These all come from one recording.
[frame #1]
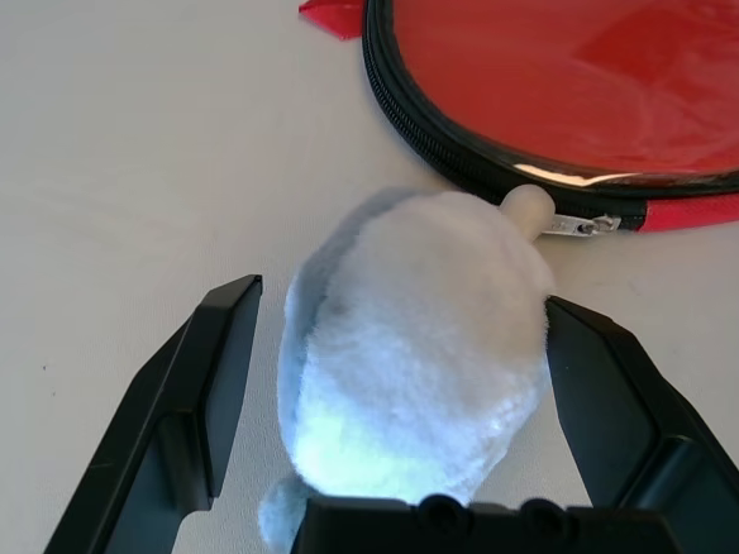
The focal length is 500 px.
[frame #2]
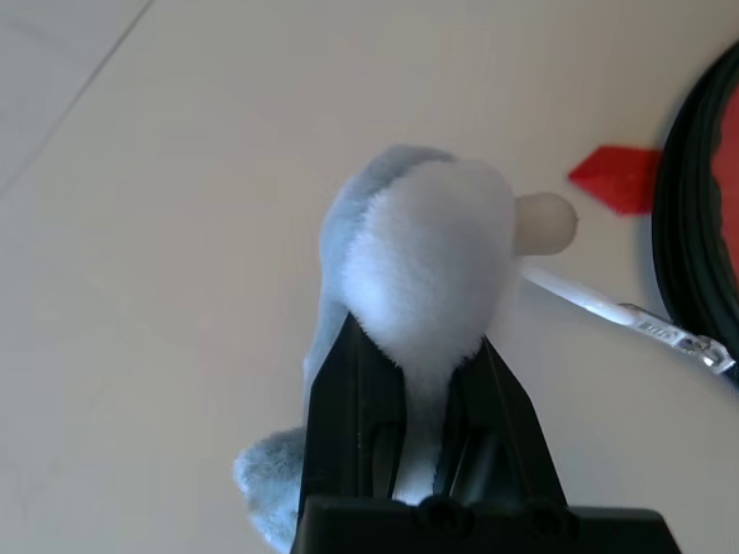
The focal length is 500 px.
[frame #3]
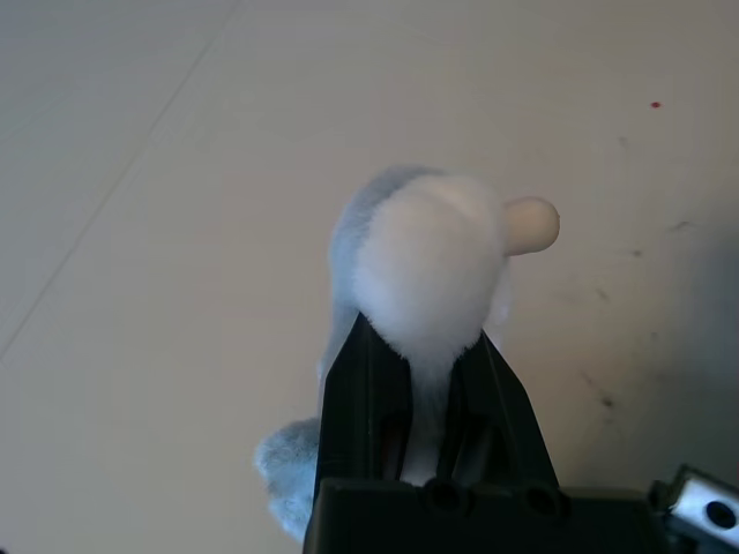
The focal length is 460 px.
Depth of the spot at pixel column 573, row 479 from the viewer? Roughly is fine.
Looks like 18cm.
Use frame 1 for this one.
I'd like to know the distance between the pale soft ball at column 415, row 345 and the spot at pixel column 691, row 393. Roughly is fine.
It's about 10cm.
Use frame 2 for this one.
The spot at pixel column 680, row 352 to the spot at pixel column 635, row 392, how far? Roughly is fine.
Roughly 2cm in a straight line.
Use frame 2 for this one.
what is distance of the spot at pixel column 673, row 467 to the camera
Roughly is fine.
Roughly 15cm.
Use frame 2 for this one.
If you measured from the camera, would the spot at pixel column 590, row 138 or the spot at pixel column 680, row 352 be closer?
The spot at pixel column 680, row 352 is nearer.
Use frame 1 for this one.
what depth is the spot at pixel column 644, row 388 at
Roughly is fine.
About 9cm from the camera.
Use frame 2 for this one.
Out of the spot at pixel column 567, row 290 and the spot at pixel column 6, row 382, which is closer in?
The spot at pixel column 567, row 290 is nearer.
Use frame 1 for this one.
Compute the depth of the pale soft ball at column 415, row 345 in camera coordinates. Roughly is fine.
About 12cm from the camera.
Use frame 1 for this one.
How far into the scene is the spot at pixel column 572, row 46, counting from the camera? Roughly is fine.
Somewhere near 19cm.
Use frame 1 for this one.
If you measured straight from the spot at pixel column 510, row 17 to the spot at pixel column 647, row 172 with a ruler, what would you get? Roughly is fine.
8cm
